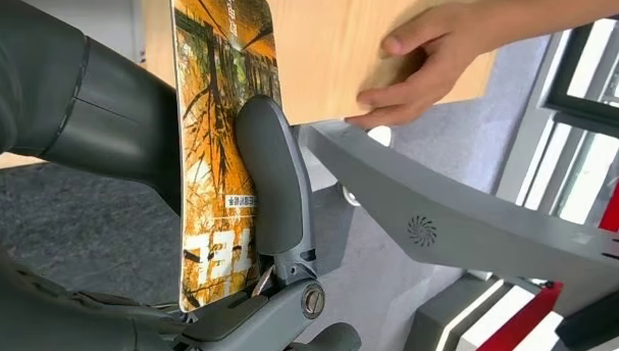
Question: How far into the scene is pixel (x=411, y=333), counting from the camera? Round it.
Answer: Maybe 305 centimeters.

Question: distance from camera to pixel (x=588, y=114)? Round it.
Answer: I'd say 293 centimeters.

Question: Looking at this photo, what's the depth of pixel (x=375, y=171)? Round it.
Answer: Roughly 135 centimeters from the viewpoint.

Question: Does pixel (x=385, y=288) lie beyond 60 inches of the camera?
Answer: yes

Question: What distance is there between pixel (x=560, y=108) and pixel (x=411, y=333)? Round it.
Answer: 180 centimeters

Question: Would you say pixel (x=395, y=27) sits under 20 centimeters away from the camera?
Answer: no

